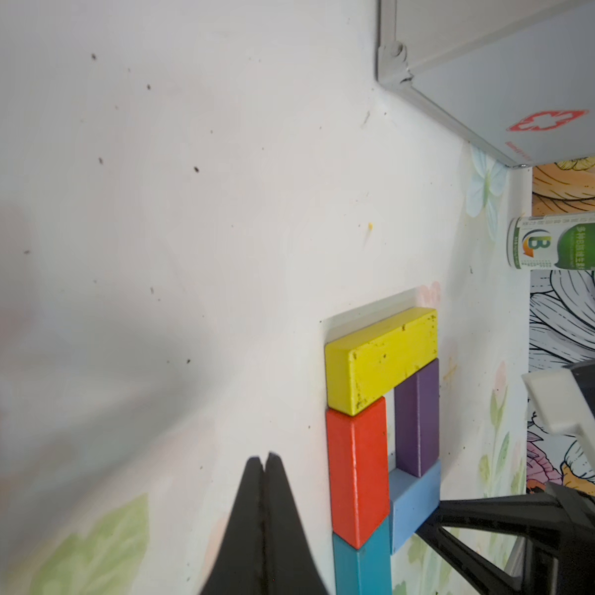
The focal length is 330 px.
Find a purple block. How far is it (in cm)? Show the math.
Location: (418, 391)
Edge pixels: (416, 372), (416, 476)
Size in the image = 476 - 372 = 104 px
Actual size: about 6.0 cm
Depth = focal length * actual size / size in the image = 330 * 6.0 / 104 = 19.0 cm
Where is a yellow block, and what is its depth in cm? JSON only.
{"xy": [382, 354], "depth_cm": 16.0}
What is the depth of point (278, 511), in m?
0.074
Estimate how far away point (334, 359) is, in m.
0.149
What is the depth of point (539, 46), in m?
0.146
